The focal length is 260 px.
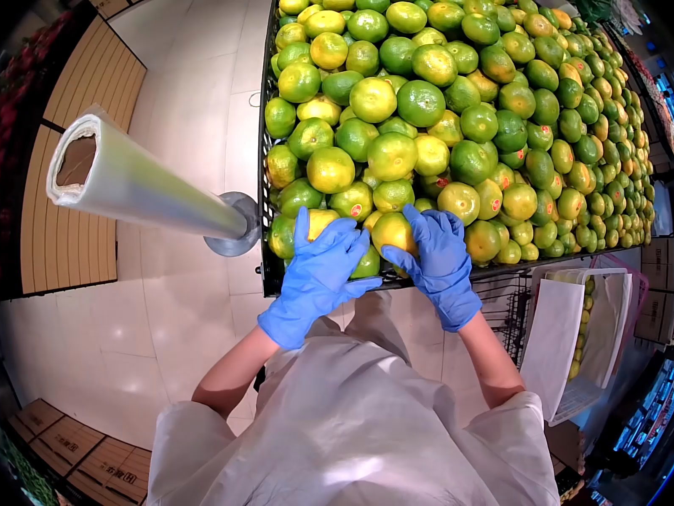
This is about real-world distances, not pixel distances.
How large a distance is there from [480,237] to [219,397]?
449 millimetres

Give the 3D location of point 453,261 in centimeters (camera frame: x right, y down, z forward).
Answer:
(13.8, 1.0, 28.6)

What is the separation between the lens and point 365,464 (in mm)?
155

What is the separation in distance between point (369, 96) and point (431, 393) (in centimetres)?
42.6

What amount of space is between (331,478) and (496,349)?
10.18 inches

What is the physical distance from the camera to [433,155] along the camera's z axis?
12.52 inches

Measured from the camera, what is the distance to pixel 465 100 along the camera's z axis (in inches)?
11.67

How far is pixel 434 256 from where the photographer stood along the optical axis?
28.3cm

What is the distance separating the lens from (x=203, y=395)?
0.291m

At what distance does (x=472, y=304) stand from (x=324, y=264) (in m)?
0.190

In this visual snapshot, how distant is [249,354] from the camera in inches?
12.07

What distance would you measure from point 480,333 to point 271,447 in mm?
274

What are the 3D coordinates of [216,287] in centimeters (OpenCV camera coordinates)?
(-65.7, 18.6, 129.3)

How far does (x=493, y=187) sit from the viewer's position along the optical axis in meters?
0.339

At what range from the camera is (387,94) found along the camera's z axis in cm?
28.5

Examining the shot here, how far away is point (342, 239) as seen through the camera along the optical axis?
31.0 centimetres

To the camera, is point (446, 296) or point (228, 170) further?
point (228, 170)

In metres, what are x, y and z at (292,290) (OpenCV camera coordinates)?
(-0.055, 0.046, 0.313)

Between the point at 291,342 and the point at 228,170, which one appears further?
the point at 228,170

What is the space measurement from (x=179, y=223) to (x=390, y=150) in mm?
249
